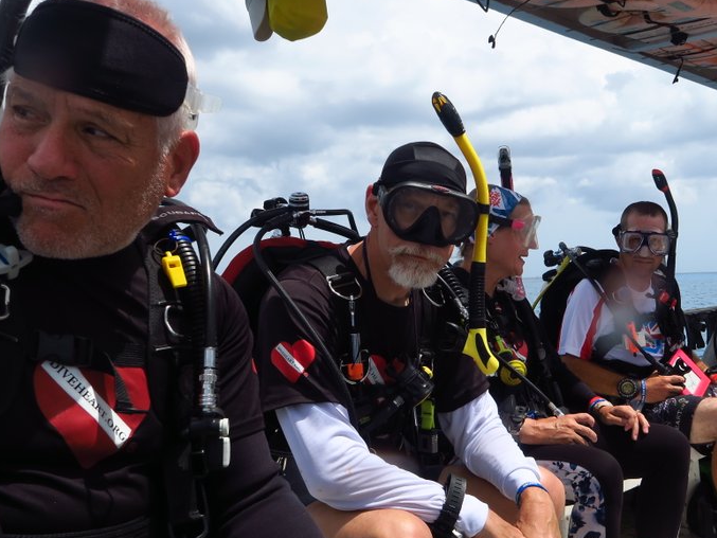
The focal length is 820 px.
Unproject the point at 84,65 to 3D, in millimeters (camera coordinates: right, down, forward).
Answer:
(-414, -309, 1311)

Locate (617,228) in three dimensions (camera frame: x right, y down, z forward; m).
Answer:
(1.15, -0.18, 3.57)

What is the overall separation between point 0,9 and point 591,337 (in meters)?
2.57

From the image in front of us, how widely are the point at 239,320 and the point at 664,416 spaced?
2297 millimetres

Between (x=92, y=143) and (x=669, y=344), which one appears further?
(x=669, y=344)

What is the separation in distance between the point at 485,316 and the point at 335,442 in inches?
32.1

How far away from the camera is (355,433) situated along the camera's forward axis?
203 centimetres

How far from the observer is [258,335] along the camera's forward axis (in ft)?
6.88

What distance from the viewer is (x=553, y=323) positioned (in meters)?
3.52

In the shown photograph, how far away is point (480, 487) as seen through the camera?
7.68 feet

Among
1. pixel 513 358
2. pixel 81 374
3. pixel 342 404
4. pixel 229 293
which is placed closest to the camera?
pixel 81 374

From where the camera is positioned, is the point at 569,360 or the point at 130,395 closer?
the point at 130,395

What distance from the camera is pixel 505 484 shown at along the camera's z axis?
7.34ft

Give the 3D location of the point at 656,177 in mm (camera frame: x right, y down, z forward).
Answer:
(1377, -424, 3713)

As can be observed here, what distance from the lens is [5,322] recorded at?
1263 mm

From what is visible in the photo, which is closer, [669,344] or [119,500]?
[119,500]

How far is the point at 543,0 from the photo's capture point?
4.46 meters

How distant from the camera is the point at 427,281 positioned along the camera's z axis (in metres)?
2.21

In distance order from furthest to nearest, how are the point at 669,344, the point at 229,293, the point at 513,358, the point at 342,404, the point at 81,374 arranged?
1. the point at 669,344
2. the point at 513,358
3. the point at 342,404
4. the point at 229,293
5. the point at 81,374

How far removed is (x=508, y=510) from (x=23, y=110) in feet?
5.27

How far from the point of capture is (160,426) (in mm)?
1429

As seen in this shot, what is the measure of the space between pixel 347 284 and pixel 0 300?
1.06m

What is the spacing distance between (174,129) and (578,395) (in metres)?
2.14
